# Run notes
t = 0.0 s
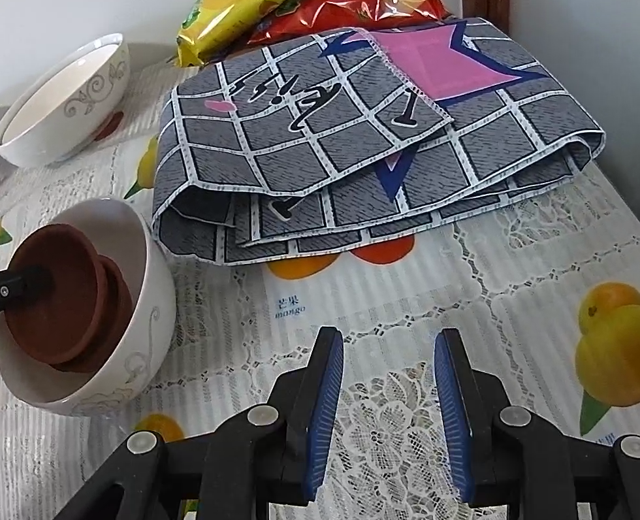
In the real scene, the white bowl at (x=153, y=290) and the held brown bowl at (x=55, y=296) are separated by 2.8 inches, point to point.
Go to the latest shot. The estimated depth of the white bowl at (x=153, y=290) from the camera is 6.7 inches.
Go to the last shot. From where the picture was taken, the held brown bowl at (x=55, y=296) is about 7.2 inches away.
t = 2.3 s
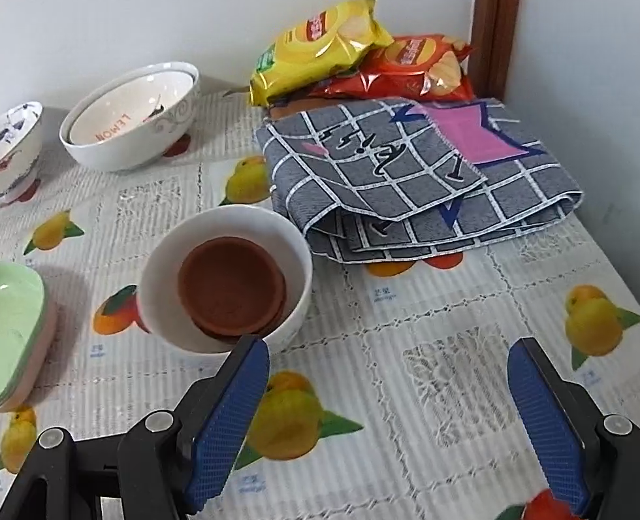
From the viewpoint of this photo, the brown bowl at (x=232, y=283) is 10.6 inches away.
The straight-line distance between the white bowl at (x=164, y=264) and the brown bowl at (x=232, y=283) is 2.2 inches.
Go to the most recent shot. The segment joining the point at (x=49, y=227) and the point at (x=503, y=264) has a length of 18.7 inches.
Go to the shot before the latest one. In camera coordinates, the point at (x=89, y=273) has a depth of 7.4 inches.
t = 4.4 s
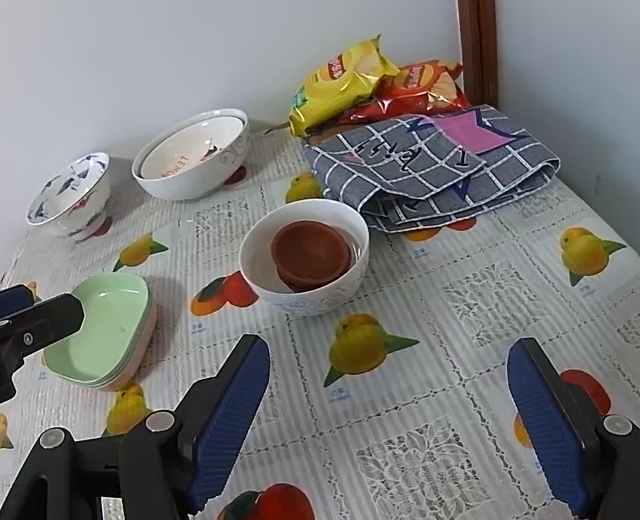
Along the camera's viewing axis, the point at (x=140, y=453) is 2.8 inches out.
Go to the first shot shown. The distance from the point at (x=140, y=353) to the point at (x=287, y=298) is 3.2 inches.
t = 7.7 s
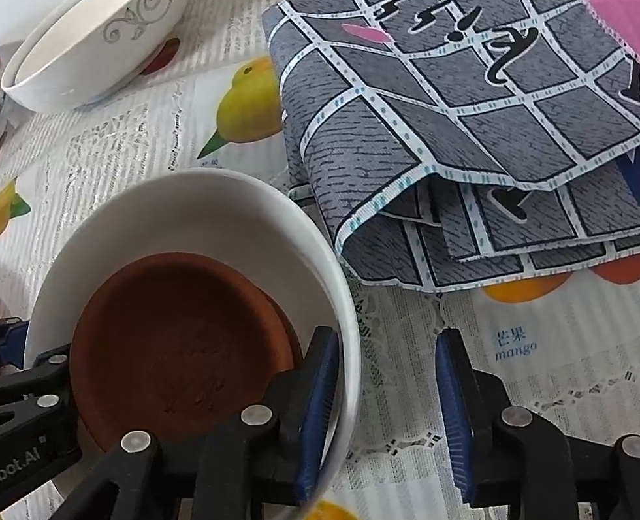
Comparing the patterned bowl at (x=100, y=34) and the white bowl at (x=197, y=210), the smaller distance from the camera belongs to the white bowl.
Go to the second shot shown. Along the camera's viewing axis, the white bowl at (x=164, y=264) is 10.9 inches out.
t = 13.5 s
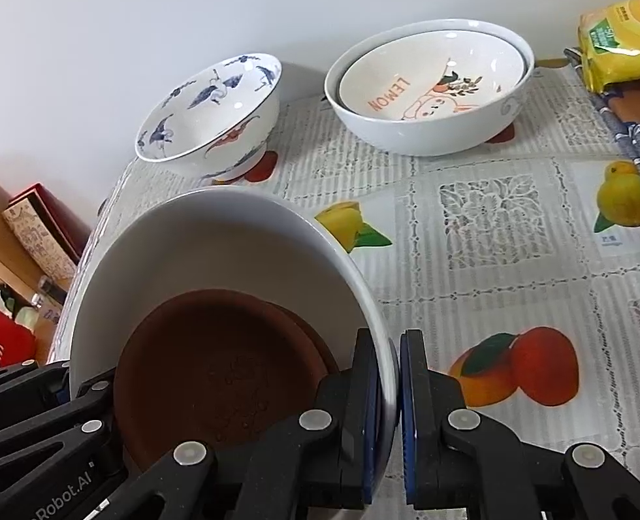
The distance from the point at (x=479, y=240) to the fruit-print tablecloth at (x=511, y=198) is 1.7 inches.
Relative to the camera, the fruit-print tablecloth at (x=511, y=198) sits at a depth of 11.1 inches.
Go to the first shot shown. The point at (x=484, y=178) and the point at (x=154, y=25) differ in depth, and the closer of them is the point at (x=484, y=178).
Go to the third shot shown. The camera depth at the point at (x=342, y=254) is 14.6 inches.
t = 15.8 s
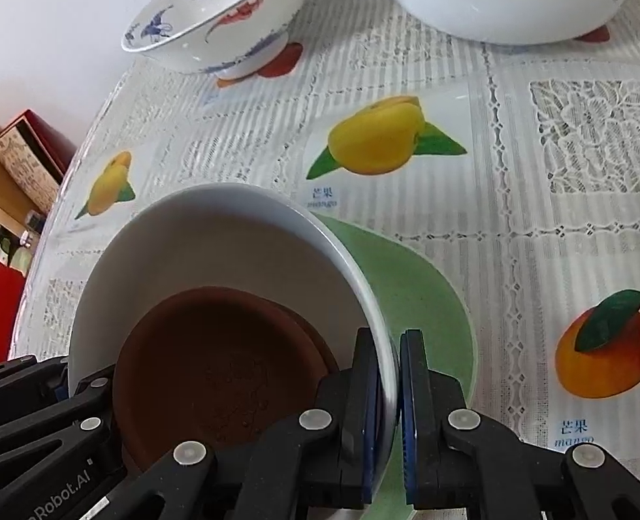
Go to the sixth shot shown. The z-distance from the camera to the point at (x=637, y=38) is 7.4 inches.
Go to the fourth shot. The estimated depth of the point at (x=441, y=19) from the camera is 6.4 inches.
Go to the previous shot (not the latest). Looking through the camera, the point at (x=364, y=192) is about 13.5 inches away.
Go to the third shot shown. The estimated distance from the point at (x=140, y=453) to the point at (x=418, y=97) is 21.9 inches.
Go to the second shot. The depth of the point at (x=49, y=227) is 15.4 inches.
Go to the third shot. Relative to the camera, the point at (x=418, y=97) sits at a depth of 20.7 inches.
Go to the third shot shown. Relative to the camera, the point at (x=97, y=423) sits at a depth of 13.7 inches.
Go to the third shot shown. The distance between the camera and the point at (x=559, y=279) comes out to 13.1 inches.
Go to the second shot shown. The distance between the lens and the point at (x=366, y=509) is 8.2 inches.
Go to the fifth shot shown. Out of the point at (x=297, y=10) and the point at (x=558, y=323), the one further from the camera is the point at (x=297, y=10).
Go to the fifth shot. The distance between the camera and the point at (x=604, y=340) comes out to 8.0 inches.
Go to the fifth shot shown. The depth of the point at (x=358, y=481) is 2.6 inches.
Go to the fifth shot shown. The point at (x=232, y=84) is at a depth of 17.8 inches.
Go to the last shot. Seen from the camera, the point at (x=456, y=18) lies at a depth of 7.7 inches.
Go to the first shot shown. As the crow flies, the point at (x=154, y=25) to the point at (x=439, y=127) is 16.6 inches.
